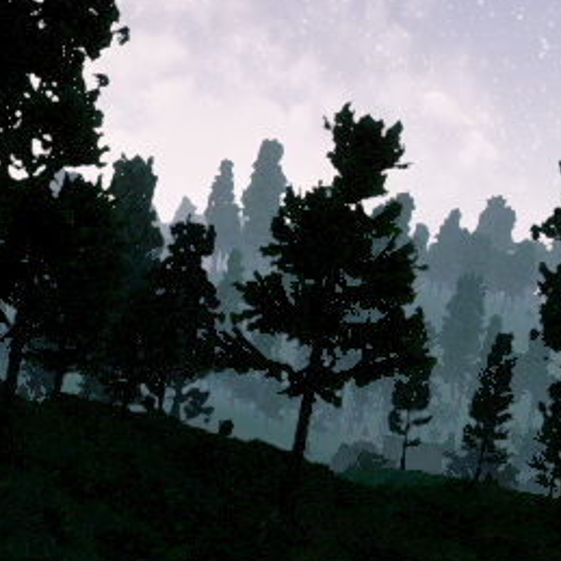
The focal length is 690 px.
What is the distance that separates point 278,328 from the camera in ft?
58.5

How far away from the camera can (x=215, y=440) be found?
22.6 m

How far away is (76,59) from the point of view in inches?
1218

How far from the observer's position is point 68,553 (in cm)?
1059

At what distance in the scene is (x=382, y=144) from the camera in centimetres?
1934

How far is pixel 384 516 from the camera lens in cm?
2021

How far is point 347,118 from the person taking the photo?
65.1 feet

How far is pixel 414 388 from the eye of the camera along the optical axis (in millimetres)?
77138
